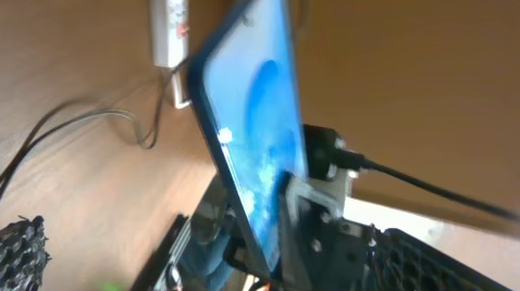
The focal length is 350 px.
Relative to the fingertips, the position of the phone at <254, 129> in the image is higher.
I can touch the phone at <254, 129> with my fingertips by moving 1.8cm right, 0.1cm up and 6.5cm forward.
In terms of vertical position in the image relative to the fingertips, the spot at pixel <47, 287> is further down.
